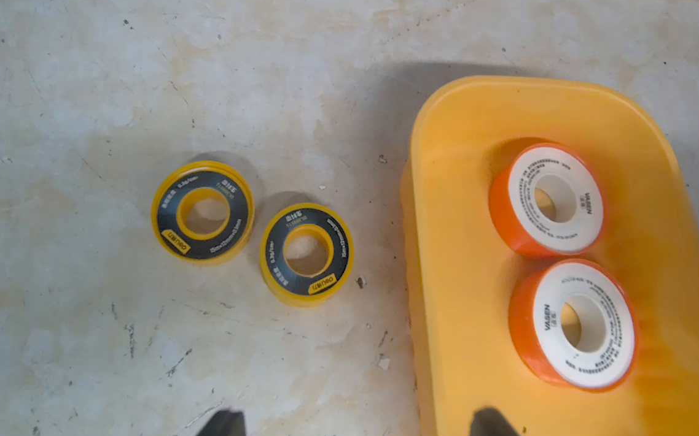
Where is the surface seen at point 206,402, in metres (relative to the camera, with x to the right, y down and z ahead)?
(-0.076, 0.092, 0.230)

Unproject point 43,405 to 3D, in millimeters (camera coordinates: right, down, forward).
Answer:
(-154, 88, 221)

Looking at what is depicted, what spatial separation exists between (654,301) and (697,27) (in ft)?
0.925

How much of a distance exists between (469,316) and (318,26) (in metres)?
0.220

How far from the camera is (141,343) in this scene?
0.767ft

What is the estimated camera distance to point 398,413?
0.790 ft

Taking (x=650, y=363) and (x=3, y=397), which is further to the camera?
(x=650, y=363)

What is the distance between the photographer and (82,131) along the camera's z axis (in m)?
0.259

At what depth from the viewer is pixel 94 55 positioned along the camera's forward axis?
0.274 m

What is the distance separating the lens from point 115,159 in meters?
0.258

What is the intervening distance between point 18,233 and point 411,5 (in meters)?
0.298

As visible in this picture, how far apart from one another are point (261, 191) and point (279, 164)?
2.0 centimetres

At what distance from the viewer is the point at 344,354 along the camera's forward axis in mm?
246

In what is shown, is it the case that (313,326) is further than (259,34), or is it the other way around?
(259,34)

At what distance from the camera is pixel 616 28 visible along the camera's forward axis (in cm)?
34.4

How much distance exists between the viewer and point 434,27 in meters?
0.317

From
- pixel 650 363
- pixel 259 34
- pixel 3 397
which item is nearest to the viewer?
pixel 3 397

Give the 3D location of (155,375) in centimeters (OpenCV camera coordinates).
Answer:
(-10.3, 7.9, 23.1)

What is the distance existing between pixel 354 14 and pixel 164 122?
0.157 metres

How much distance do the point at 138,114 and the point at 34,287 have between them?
0.357ft

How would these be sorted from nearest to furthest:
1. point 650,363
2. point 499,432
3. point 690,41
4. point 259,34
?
point 499,432 < point 650,363 < point 259,34 < point 690,41

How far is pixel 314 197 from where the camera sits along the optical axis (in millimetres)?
268
